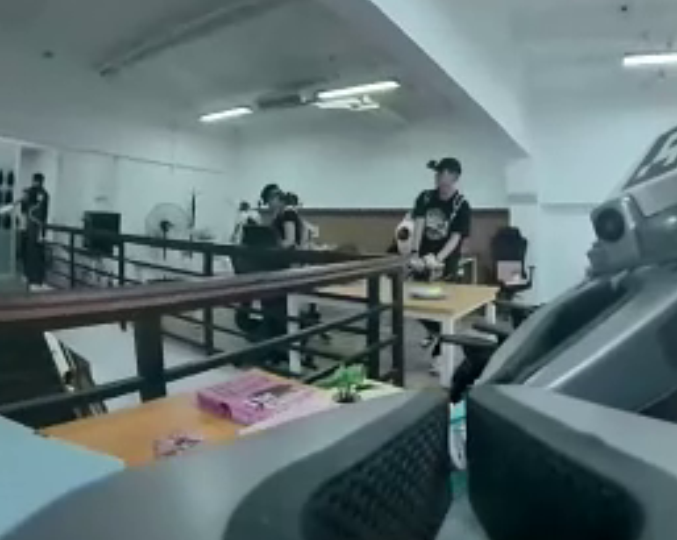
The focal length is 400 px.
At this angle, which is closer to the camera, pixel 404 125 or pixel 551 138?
pixel 551 138

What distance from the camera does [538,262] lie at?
470.4cm

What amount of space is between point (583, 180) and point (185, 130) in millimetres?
5956

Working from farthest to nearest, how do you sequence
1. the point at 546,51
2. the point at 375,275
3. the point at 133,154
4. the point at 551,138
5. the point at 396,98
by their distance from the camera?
the point at 133,154
the point at 396,98
the point at 551,138
the point at 546,51
the point at 375,275

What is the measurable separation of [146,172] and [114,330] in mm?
3096

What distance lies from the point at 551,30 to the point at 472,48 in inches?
67.53

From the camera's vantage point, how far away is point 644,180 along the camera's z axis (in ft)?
0.51

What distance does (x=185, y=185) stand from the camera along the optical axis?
637.0 cm

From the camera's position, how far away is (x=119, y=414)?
2.669 ft

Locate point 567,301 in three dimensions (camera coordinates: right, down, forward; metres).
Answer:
(0.108, 0.019, 0.172)

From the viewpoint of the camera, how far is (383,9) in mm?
1530

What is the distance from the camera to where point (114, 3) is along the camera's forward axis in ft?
11.83

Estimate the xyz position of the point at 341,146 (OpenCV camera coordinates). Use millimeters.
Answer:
(-5, -1814, 5743)

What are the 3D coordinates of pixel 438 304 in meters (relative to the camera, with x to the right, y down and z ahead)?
(0.513, 0.189, 2.054)

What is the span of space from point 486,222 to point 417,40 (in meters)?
3.63

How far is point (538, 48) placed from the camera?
11.759 feet

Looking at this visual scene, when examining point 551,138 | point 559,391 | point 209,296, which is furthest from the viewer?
point 551,138

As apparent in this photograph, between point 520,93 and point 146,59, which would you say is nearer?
point 520,93

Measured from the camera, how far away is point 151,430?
0.77 meters

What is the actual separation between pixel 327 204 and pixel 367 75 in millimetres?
1986

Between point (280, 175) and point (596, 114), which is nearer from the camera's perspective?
point (596, 114)

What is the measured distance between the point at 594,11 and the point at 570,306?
445.4 cm

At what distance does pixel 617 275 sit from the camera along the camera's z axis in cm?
16.2
